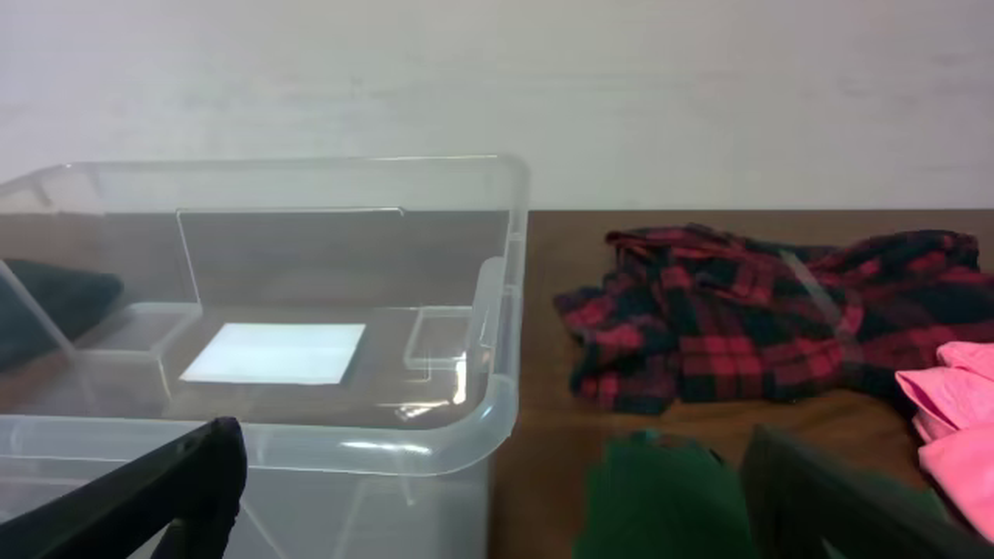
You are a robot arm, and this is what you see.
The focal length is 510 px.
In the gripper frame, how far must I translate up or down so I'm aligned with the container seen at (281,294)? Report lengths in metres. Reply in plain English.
For the arm to point straight at the container seen at (281,294), its up/down shift in the tool frame is 0.122 m down.
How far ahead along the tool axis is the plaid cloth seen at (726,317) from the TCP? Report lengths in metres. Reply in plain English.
Projected onto the approach axis, the distance from the fingertips to the plaid cloth seen at (726,317) comes to 0.228 m.
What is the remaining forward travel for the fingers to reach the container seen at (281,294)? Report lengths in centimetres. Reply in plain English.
For the fingertips to be even with the container seen at (281,294), the arm must advance 31.6 cm.
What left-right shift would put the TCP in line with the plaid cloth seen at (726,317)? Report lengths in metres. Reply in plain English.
Lining my fingers up with the plaid cloth seen at (726,317) takes a sideways move of 0.157 m to the right.
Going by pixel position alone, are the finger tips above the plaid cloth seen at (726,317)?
No.
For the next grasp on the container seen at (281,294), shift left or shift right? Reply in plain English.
Relative to my fingers, the container seen at (281,294) is on my left.
